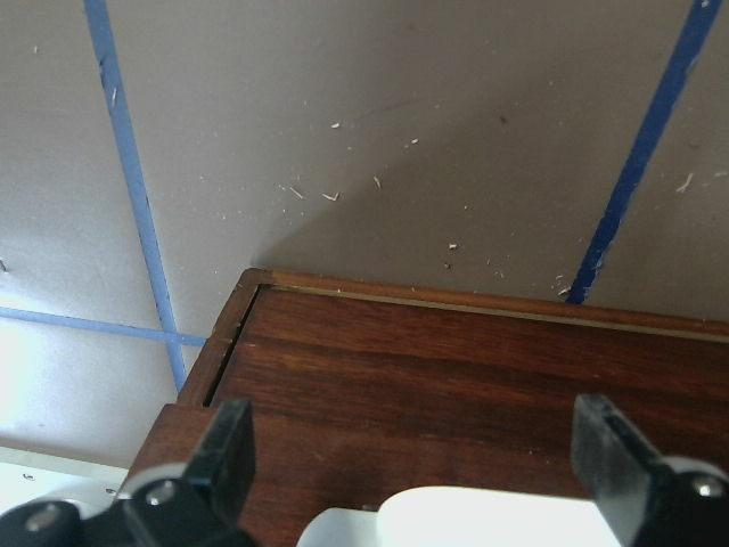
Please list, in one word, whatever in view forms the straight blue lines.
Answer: Tape
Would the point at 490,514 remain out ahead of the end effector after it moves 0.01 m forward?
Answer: yes
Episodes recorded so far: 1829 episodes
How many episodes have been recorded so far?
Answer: 1829 episodes
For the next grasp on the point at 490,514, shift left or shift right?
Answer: right
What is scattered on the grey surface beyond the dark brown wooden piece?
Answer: Small, pale bits of debris are scattered on the grey surface.
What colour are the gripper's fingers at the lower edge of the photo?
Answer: The gripper's fingers are black.
